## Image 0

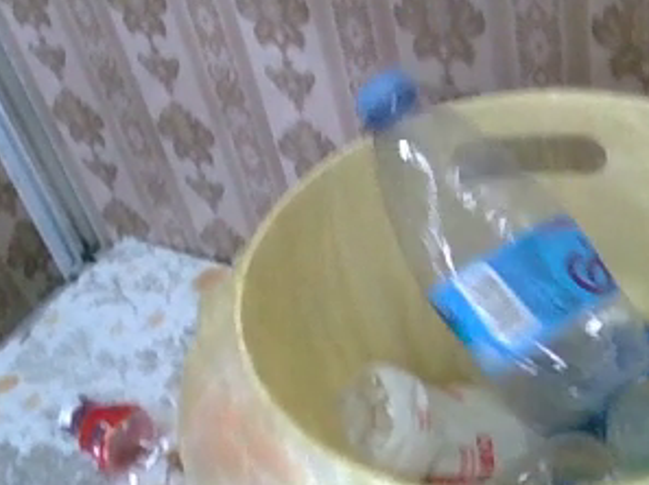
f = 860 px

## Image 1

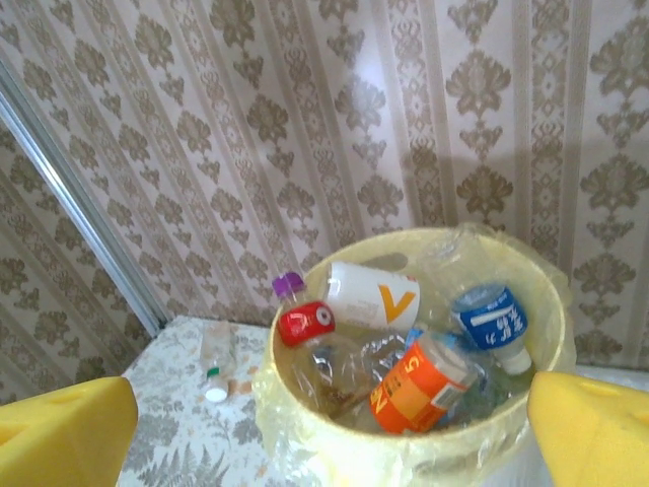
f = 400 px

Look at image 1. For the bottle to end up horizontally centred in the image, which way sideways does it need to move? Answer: right
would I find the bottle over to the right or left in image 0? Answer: right
